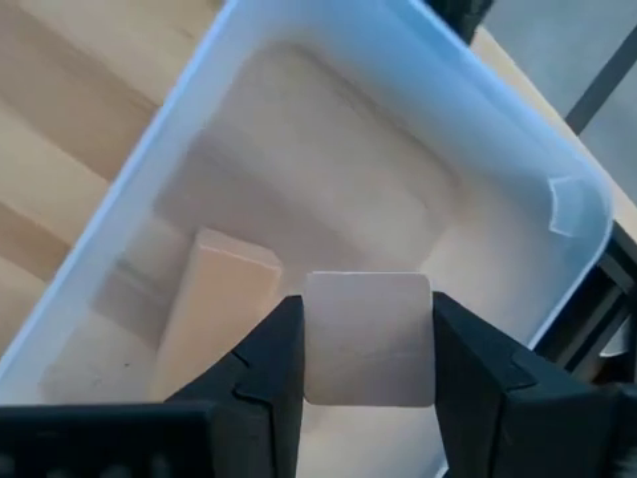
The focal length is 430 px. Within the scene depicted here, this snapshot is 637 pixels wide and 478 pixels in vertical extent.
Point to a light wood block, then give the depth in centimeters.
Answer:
(368, 337), 9.0 centimeters

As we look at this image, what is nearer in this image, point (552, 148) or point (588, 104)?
point (552, 148)

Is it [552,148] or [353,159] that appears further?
[353,159]

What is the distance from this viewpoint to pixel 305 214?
0.581 feet

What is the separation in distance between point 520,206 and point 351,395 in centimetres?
15.0

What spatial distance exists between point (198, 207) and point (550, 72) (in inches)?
54.73

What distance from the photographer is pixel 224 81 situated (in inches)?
6.27

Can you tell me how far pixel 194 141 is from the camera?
0.161 meters

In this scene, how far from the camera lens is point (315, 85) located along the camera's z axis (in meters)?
0.167

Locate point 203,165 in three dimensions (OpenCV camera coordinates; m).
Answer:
(-0.043, -0.028, 0.163)

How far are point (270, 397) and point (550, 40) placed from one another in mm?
1477

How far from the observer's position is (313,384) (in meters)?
0.090

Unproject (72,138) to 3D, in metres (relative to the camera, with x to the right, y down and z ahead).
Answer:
(-0.087, -0.035, 0.152)

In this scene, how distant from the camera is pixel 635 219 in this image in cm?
22.1

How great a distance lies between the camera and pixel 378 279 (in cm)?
9.3

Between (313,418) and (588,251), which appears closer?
(588,251)

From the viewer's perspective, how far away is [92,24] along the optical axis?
0.146 metres
